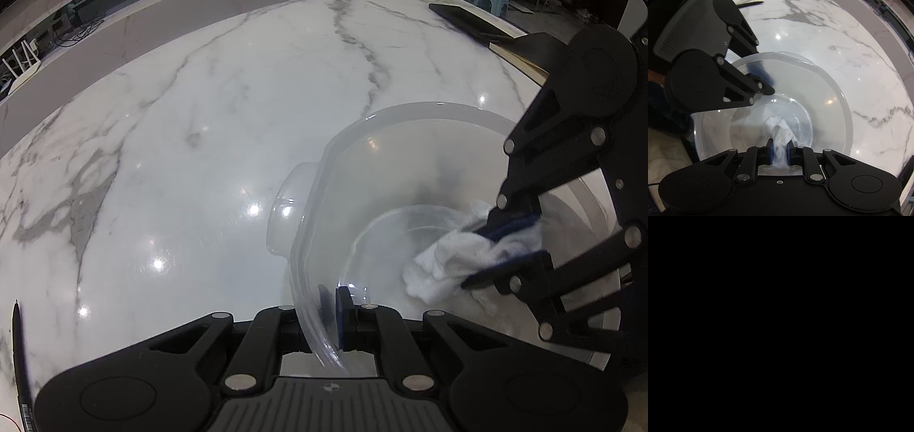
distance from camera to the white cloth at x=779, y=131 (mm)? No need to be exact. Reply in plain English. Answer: 134 mm or so.
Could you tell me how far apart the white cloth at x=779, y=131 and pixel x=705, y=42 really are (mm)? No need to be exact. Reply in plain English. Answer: The distance is about 110 mm.
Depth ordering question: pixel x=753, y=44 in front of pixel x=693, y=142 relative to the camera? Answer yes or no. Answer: yes
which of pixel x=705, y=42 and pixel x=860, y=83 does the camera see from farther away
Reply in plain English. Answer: Looks like pixel x=860, y=83.
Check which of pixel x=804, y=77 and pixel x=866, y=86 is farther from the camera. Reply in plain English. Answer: That would be pixel x=866, y=86.
